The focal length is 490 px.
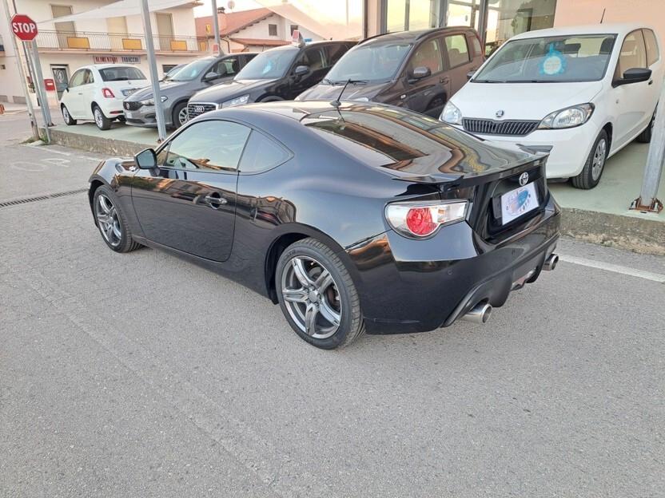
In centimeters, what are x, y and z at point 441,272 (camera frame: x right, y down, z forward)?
(55, 12, 247)

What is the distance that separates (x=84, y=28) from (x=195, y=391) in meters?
39.8

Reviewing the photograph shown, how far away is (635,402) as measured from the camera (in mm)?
2473

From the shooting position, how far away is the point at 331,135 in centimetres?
301

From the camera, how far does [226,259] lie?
3.46 metres

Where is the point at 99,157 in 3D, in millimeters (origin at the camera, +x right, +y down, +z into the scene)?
(-5115, -2009, 10805)

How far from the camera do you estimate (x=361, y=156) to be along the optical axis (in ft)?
9.16

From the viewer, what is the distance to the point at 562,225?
475cm

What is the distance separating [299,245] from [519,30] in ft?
42.7

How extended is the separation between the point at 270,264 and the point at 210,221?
0.62 m

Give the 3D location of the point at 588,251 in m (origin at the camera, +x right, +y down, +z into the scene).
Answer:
(2.30, 0.03, 4.41)

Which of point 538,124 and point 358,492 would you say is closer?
point 358,492

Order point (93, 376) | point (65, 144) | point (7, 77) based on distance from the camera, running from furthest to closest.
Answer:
point (7, 77), point (65, 144), point (93, 376)

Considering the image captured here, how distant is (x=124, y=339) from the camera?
326 cm

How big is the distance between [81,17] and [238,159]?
723 inches

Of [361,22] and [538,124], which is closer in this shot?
[538,124]

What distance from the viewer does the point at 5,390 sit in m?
2.78

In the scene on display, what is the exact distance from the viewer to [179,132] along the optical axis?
395cm

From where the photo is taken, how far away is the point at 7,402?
8.80 ft

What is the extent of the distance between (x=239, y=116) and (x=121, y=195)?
63.3 inches

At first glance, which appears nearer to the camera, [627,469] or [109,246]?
[627,469]

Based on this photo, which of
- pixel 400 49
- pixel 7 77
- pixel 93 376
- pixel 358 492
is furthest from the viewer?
pixel 7 77

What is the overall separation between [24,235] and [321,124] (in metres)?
4.15
